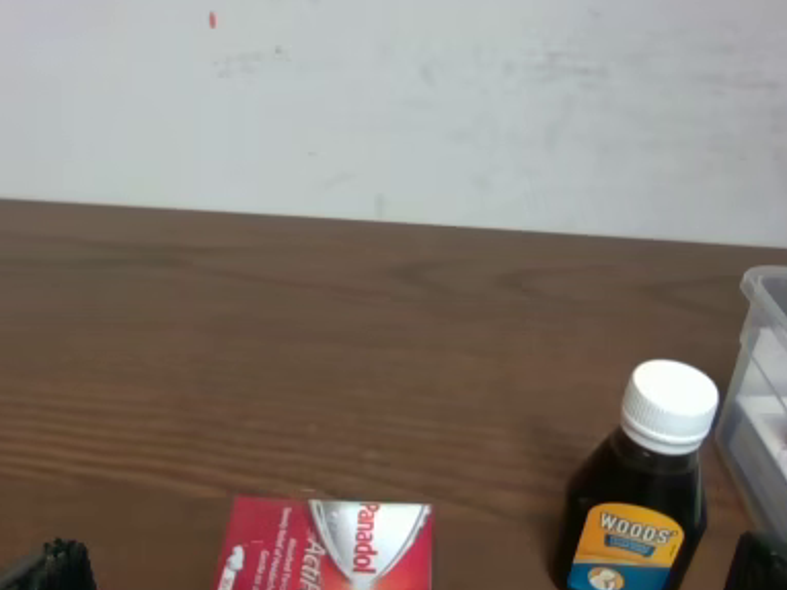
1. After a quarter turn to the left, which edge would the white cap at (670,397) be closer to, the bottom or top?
Top.
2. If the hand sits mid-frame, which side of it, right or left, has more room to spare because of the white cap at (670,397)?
Left.
